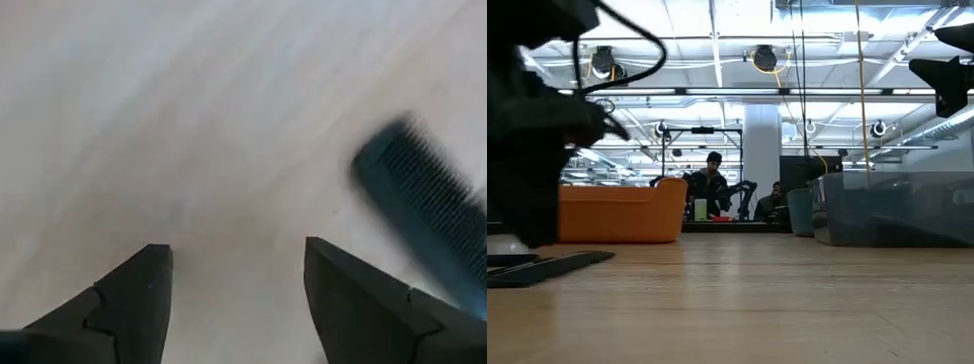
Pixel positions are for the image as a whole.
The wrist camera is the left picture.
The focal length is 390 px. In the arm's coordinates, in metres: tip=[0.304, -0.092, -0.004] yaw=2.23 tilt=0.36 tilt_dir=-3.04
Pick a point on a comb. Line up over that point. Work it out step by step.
Comb: at (464, 245)
Going straight down, the gripper lands at: (228, 244)
Error right in the image: about 0.083 m
Error up in the image: about -0.004 m
Image right, in the arm's axes = (cos(yaw), sin(yaw)) = (cos(2.23), sin(2.23)) = (-0.612, 0.790)
Image up, in the arm's axes = (-sin(yaw), cos(yaw)) = (-0.790, -0.612)
Move = error right * image right + error up * image up = 0.083 * (-0.612, 0.790) + (-0.004) * (-0.790, -0.612) = (-0.048, 0.068) m
Target = tip + move = (0.304, -0.092) + (-0.048, 0.068) = (0.256, -0.024) m
Length of the move = sqrt((-0.048)^2 + 0.068^2) = 0.083 m
Lined up before the move (within 0.02 m)? 0.083 >= 0.02, so no
